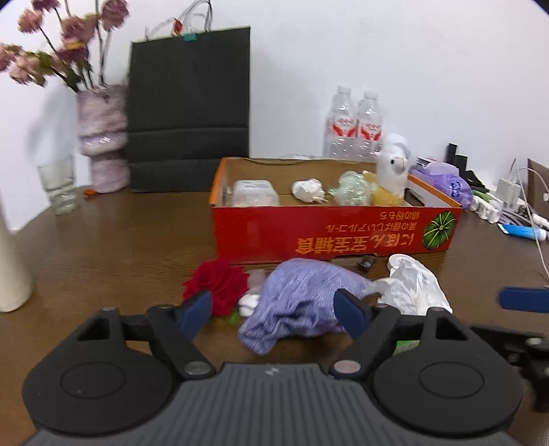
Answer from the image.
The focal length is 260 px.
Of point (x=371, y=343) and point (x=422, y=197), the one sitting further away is point (x=422, y=197).
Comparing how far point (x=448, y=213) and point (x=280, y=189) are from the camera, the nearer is point (x=448, y=213).
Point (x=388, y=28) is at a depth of 43.6 cm.
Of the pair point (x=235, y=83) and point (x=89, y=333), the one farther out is point (x=235, y=83).
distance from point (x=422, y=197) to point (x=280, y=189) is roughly 25.1 cm
